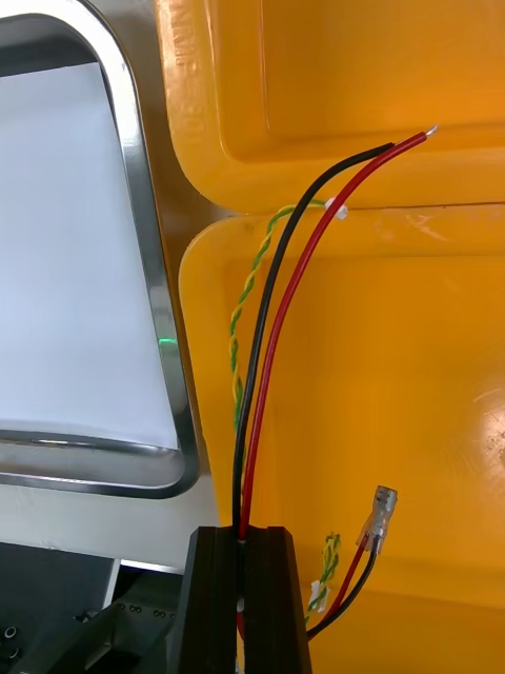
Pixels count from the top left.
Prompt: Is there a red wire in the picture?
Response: Yes, there is a red wire.

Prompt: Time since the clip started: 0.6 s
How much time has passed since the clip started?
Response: 0.6 seconds

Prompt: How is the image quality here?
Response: Fairly clear and well lit.

Prompt: Give me the range from the camera to the metal tray at pixel <159, 317>. A rough figure will do.
Response: 203 mm

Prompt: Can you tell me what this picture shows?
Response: A dark gripper holds a bundle of red, black and twisted green-yellow wires over orange-yellow plastic bins, with a shiny metal tray holding a white sheet on the left.

Prompt: In this picture, how far from the camera is the spot at <404, 311>? A rough figure will do.
Response: 204 mm

